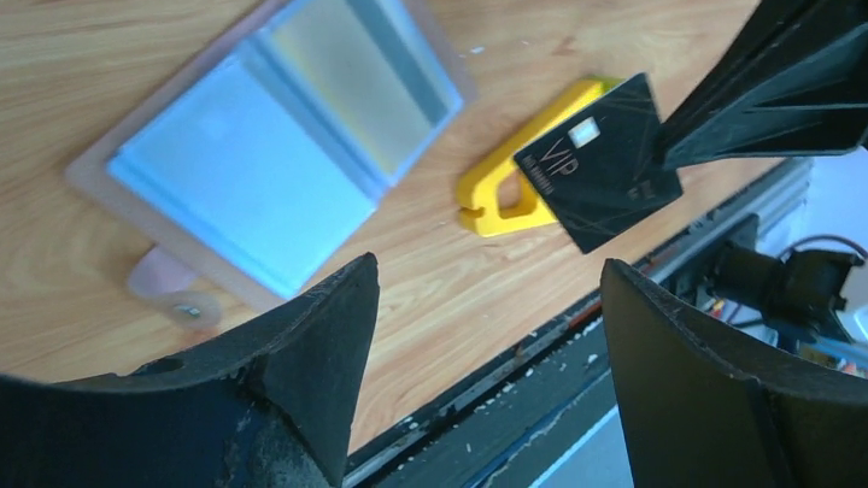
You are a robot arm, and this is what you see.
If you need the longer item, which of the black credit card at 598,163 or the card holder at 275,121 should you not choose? The black credit card.
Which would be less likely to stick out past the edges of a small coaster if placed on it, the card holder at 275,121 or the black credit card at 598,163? The black credit card.
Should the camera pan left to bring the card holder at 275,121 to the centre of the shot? Yes.
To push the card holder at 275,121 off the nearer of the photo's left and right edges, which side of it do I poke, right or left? Right.
